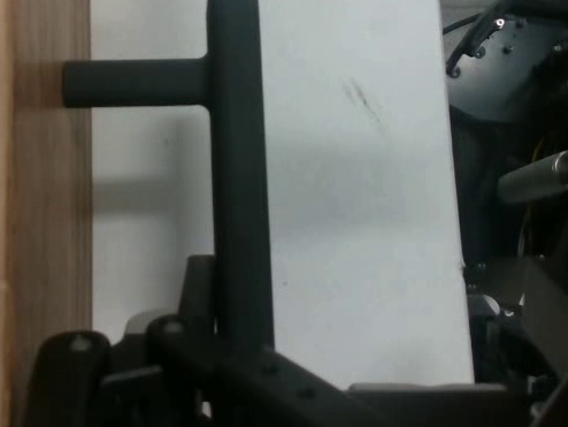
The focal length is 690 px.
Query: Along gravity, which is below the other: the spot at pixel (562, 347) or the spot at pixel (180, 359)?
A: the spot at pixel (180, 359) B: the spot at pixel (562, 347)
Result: B: the spot at pixel (562, 347)
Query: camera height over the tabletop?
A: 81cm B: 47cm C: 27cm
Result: C: 27cm
